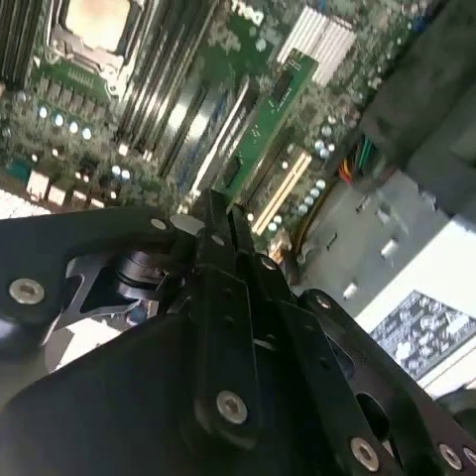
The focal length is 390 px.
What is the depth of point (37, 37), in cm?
31.4
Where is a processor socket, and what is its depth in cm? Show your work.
Position in the image: (98, 35)
Edge pixels: (48, 18), (139, 49)
Span in the image = √((139 - 48)² + (49 - 18)²) = 96 px
True span ≈ 7.4 cm
Distance = focal length × true span / span in the image = 390 × 7.4 / 96 = 30.1 cm
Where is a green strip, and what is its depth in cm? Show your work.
Position in the image: (272, 111)
Edge pixels: (224, 192), (305, 56)
Span in the image = √((305 - 224)² + (192 - 56)²) = 158 px
True span ≈ 6.3 cm
Distance = focal length × true span / span in the image = 390 × 6.3 / 158 = 15.6 cm
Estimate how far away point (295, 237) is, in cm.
37.3
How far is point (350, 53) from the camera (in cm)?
29.7
